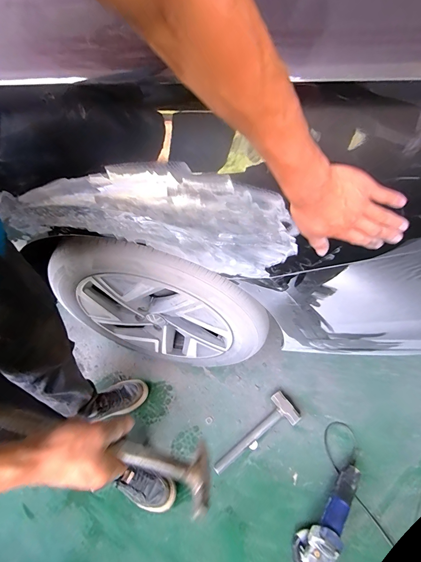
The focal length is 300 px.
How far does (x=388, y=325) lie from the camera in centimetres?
65.3

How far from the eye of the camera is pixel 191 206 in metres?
0.46

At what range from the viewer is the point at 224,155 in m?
0.40

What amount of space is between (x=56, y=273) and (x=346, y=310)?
69.5 centimetres

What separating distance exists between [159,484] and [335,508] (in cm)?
48.8

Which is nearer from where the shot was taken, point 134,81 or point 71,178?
point 134,81

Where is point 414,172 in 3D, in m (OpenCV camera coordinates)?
(0.267, -0.142, 0.394)

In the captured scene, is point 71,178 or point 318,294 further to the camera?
point 318,294

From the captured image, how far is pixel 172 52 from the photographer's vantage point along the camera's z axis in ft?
0.83

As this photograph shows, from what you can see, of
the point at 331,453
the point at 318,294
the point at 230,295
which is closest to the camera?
the point at 318,294

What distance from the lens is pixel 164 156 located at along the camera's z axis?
41.9cm

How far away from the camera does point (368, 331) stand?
680 millimetres

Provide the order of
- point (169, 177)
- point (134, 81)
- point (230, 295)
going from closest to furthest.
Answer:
1. point (134, 81)
2. point (169, 177)
3. point (230, 295)

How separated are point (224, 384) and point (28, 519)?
2.325 feet

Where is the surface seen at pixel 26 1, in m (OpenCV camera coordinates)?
(-0.225, -0.341, 0.366)

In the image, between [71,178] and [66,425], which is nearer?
[66,425]

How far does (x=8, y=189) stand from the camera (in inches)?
20.59

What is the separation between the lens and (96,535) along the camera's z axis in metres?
0.84

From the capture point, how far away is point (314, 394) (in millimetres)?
1045

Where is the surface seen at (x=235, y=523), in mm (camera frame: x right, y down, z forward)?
(70, 690, 843)

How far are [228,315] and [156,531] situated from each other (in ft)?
2.21

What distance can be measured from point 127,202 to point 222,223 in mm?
153

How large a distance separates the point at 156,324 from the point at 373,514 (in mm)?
815
